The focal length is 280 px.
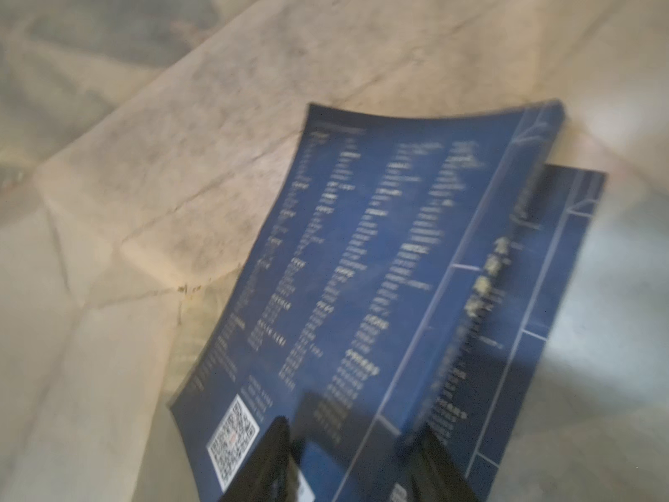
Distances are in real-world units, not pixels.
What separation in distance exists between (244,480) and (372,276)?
0.219 feet

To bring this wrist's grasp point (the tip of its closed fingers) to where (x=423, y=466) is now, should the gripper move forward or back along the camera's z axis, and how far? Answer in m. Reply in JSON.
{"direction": "back", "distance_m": 0.023}

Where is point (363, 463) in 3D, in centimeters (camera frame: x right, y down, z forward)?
(0.8, 5.6, 7.7)

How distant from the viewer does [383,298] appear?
0.10 m

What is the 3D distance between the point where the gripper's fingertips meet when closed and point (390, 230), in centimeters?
6.4

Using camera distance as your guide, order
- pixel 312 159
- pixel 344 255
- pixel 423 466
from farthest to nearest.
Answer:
1. pixel 312 159
2. pixel 344 255
3. pixel 423 466

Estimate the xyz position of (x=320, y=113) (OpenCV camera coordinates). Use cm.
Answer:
(-0.7, -7.2, 16.2)

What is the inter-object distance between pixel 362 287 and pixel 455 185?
1.85 inches

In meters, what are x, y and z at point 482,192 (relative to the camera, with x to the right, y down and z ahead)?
(0.048, -0.017, 0.088)

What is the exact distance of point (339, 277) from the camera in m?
0.12

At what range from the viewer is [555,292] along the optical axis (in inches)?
4.57

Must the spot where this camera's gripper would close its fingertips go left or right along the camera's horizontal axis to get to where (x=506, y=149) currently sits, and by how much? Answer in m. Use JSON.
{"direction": "right", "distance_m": 0.050}

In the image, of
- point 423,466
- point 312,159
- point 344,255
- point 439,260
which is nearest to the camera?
point 423,466

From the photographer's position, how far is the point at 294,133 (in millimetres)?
170

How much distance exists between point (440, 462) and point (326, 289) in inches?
2.68

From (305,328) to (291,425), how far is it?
0.03 m

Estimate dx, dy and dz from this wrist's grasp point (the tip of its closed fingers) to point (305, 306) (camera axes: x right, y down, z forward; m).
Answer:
(-0.018, -0.031, 0.031)

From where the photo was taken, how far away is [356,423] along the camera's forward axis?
0.08 meters

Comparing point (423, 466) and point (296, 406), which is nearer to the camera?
point (423, 466)

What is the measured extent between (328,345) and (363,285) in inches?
0.98

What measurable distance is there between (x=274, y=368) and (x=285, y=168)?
0.364 ft

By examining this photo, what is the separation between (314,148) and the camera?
0.16 metres

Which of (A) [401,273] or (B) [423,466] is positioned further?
(A) [401,273]

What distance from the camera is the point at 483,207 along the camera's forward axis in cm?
8.7

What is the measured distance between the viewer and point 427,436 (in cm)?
7.7

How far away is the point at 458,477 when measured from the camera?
6.3cm

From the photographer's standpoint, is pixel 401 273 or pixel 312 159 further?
pixel 312 159
